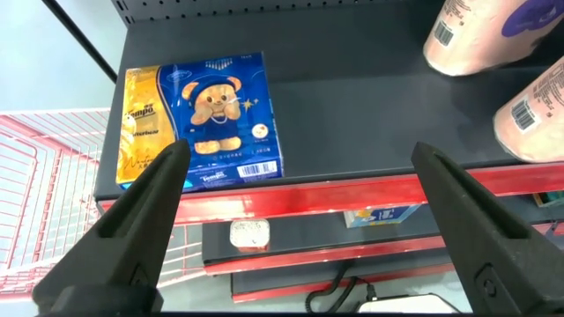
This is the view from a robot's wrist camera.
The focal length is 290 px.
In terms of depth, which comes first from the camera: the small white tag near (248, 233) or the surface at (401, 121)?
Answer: The surface at (401, 121).
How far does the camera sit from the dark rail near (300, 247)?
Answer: Roughly 683 mm.
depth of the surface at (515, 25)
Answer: Roughly 303 mm.
